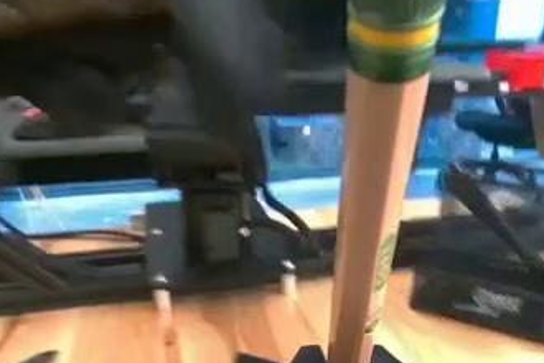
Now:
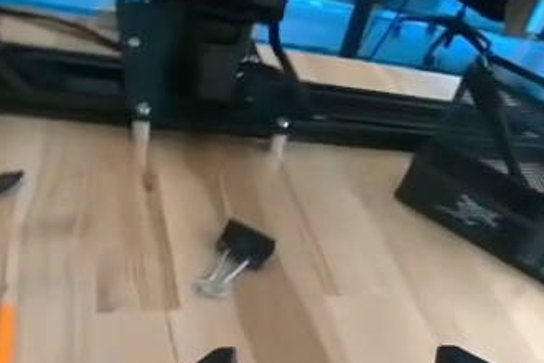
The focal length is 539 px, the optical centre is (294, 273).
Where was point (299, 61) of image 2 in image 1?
[310, 217]
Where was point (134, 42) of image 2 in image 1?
[156, 231]
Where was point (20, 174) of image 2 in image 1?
[54, 353]
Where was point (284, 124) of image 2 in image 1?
[289, 265]
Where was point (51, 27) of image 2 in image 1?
[96, 238]
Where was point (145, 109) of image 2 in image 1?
[160, 278]
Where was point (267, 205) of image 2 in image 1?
[280, 337]
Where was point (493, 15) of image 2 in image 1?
[526, 146]
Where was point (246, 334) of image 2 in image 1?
out of view
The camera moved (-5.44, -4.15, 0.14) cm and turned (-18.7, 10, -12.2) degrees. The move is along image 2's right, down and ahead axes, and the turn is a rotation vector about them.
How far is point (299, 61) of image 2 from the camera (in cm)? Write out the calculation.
Match in image 1: (310, 217)
Lens distortion: small
Without the rotation = (310, 217) rotated by (18.7, -10, 12.2) degrees = (245, 20)
Parallax in x = 245 - 299 = -54 px
Pixels from centre = 245 - 294 = -49 px
Depth = (focal length * move right - pixels from centre * move ahead) / parallax = (539 * (-5.44) - (-49) * 0.14) / (-54) = (-2932.16 - (-6.86)) / (-54) = -2925.3 / (-54) = 54.2 cm
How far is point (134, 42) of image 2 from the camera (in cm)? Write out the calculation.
Match in image 1: (156, 231)
Lens distortion: small
Without the rotation = (156, 231) rotated by (18.7, -10, 12.2) degrees = (66, -12)
Parallax in x = 66 - 134 = -68 px
Pixels from centre = 66 - 294 = -228 px
Depth = (focal length * move right - pixels from centre * move ahead) / parallax = (539 * (-5.44) - (-228) * 0.14) / (-68) = (-2932.16 - (-31.92)) / (-68) = -2900.24 / (-68) = 42.7 cm
